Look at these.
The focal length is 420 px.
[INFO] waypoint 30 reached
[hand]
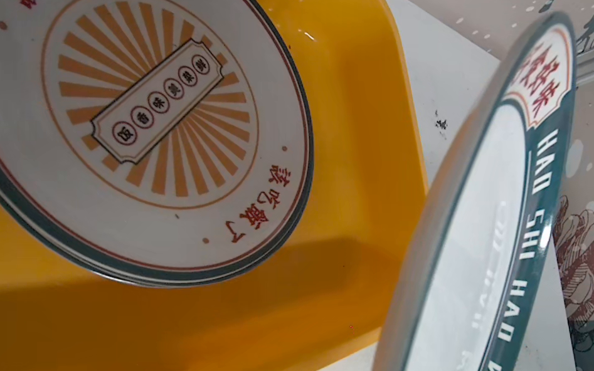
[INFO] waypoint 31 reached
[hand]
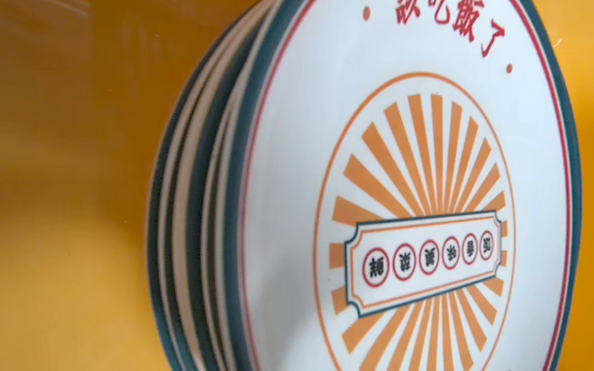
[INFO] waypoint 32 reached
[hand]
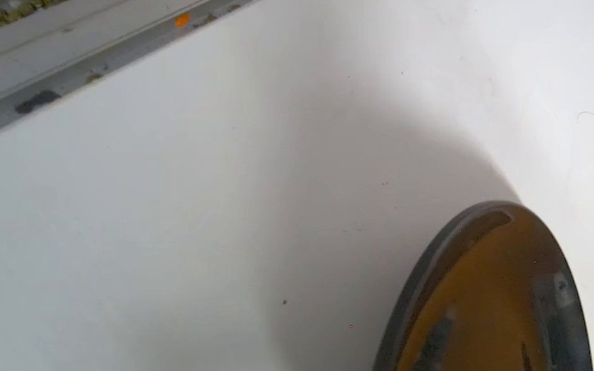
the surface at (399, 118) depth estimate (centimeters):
16.4
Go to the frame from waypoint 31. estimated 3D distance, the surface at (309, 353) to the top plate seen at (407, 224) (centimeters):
5.3
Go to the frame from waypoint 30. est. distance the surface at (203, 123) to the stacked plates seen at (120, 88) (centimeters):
4.2
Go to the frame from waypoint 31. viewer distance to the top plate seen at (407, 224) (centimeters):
14.0
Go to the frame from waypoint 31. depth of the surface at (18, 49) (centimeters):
12.5
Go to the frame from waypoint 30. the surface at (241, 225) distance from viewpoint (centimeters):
24.0
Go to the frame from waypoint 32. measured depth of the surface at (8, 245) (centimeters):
11.3
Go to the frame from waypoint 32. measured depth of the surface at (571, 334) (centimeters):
16.0
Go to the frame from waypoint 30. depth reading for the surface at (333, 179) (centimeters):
35.4
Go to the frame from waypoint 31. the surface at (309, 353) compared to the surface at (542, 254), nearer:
surface at (309, 353)
